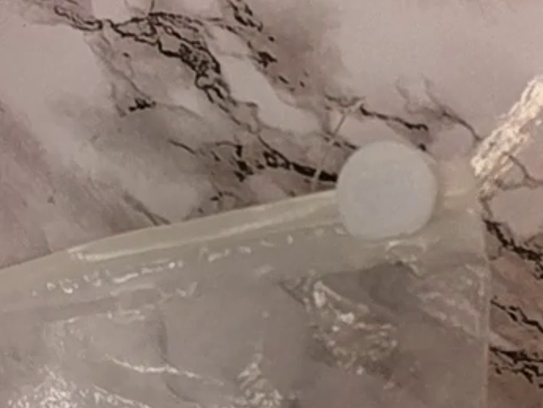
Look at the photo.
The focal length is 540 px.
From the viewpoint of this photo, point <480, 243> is 121 millimeters away.
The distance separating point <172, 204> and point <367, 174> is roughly 51 millimeters.
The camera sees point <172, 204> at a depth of 140 millimeters.
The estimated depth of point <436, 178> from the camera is 124 millimeters.
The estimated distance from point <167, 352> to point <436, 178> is 81 millimeters.
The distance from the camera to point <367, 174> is 128 millimeters.
